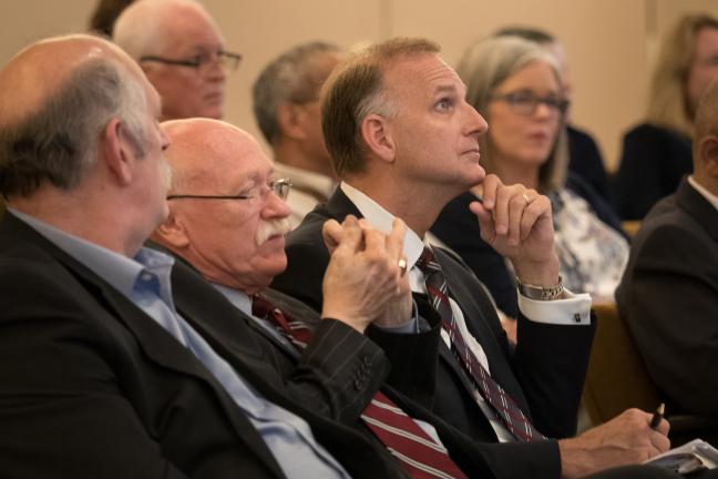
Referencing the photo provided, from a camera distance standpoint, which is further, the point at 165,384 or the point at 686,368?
the point at 686,368

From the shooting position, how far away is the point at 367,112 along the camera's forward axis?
5625 millimetres

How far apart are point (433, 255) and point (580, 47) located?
391 inches

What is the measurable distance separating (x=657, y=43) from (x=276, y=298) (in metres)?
11.1

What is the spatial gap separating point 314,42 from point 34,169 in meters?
5.48

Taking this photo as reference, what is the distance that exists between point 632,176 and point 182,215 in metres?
6.64

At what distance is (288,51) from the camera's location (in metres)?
9.11

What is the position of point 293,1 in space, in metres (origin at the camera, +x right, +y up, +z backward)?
(-0.32, 1.17, -12.80)

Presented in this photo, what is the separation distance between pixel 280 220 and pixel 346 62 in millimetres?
873

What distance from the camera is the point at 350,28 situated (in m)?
13.3

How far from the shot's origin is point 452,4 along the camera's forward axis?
14117mm

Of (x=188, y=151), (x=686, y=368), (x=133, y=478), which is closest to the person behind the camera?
(x=133, y=478)

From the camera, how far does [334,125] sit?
5.75 m

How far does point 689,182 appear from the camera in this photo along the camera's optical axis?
6703 mm

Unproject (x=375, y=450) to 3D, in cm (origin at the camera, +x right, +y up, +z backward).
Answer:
(3, -34, -416)

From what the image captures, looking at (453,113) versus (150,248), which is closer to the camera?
(150,248)

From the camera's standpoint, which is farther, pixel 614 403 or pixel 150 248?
pixel 614 403

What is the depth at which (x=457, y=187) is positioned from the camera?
565cm

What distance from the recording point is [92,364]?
3.52 metres

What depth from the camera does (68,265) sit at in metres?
3.79

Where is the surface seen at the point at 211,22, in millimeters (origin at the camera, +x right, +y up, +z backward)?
(-499, 731, -8789)

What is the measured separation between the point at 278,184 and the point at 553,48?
566 cm

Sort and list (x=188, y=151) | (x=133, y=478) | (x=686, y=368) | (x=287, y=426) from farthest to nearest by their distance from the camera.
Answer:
(x=686, y=368)
(x=188, y=151)
(x=287, y=426)
(x=133, y=478)
